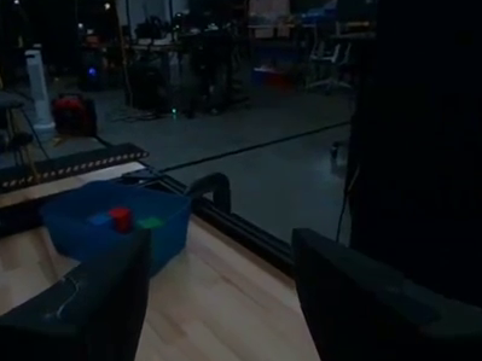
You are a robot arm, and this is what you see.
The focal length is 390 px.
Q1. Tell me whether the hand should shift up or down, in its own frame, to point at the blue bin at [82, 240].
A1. down

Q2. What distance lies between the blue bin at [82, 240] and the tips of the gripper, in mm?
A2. 437

